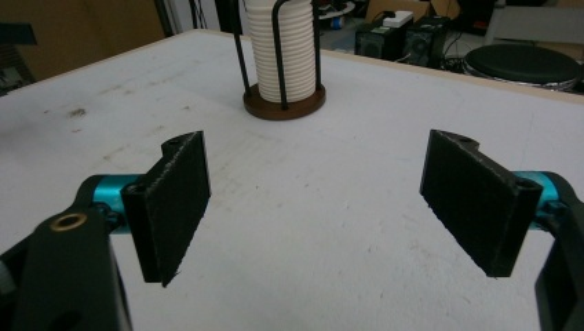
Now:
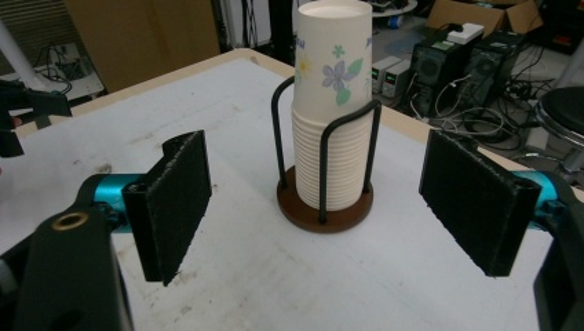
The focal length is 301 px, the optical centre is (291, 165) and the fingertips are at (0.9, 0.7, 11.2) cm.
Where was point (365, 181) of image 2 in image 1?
[317, 78]
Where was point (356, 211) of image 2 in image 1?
[312, 101]
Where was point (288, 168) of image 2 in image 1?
[252, 85]
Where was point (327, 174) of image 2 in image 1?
[282, 61]
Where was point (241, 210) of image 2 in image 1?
[213, 117]
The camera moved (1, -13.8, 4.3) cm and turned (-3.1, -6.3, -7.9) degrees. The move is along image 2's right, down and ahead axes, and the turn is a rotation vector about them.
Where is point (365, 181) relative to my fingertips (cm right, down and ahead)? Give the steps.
Match in image 1: (317, 78)
Lens distortion: small
Without the rotation = (317, 78) rotated by (3.1, 6.3, 7.9) degrees = (365, 65)
Shift in y = 65 - 181 = -116 px
Pixels from centre = 65 - 165 = -100 px
Depth = (focal length * move down - pixels from centre * move ahead) / shift = (301 * (-13.8) - (-100) * 4.3) / (-116) = (-4153.8 - (-430)) / (-116) = -3723.8 / (-116) = 32.1 cm
Right of the camera = (x - centre x) * depth / focal length = (365 - 291) * 32.1 / 301 = 7.9 cm
Down from the camera = (y - centre y) * depth / focal length = (181 - 165) * 32.1 / 301 = 1.7 cm
From the fingertips = (right, down, depth) - fingertips = (7.9, 1.7, 32.1) - (0.9, 0.7, 11.2) = (7.0, 1.0, 20.9) cm
Between the fingers? no
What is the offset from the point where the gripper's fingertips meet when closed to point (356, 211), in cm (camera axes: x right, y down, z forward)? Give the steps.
Match in image 1: (312, 101)
Lens distortion: small
Without the rotation = (312, 101) rotated by (3.1, 6.3, 7.9) degrees = (356, 89)
Shift in y = 89 - 211 = -122 px
Pixels from centre = 89 - 165 = -76 px
Depth = (focal length * move down - pixels from centre * move ahead) / shift = (301 * (-13.8) - (-76) * 4.3) / (-122) = (-4153.8 - (-326.8)) / (-122) = -3827 / (-122) = 31.4 cm
Right of the camera = (x - centre x) * depth / focal length = (356 - 291) * 31.4 / 301 = 6.8 cm
Down from the camera = (y - centre y) * depth / focal length = (211 - 165) * 31.4 / 301 = 4.8 cm
From the fingertips = (right, down, depth) - fingertips = (6.8, 4.8, 31.4) - (0.9, 0.7, 11.2) = (5.9, 4.1, 20.2) cm
Between the fingers? no
